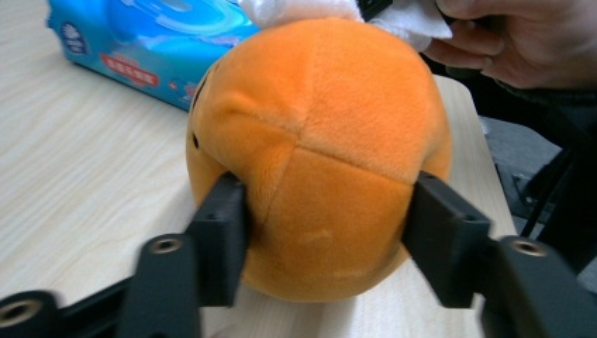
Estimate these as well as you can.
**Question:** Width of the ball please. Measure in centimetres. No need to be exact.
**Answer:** 7cm

